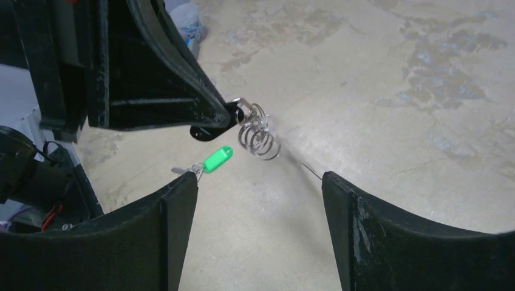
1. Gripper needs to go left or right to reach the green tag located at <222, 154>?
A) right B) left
B
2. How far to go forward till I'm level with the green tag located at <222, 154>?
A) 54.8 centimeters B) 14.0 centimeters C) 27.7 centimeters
B
